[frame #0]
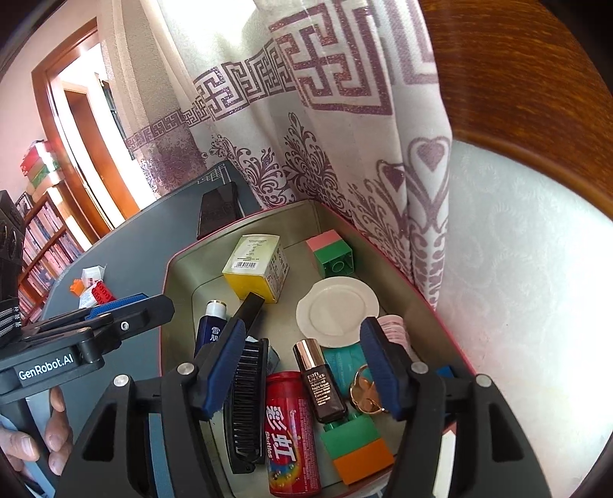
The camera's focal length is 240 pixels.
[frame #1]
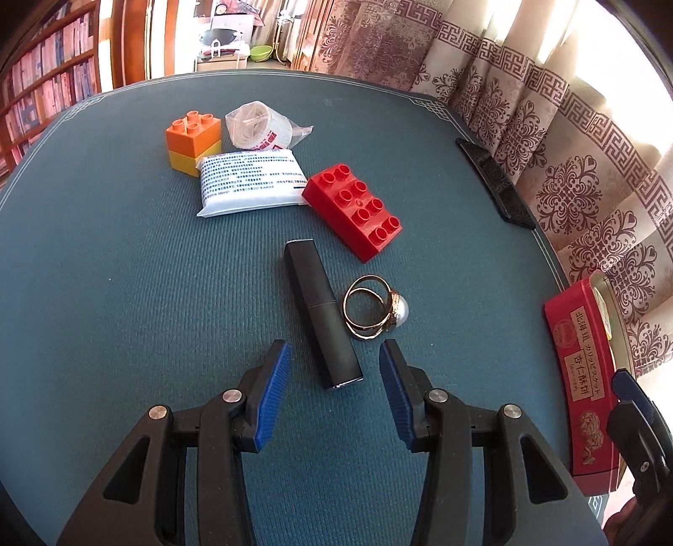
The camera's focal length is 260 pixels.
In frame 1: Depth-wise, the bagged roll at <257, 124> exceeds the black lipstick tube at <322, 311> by 2.6 centimeters.
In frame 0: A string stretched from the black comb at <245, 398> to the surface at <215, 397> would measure 7.6 centimeters.
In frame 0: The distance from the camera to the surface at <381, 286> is 19.0 centimeters.
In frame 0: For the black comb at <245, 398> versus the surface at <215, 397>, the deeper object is the black comb at <245, 398>.
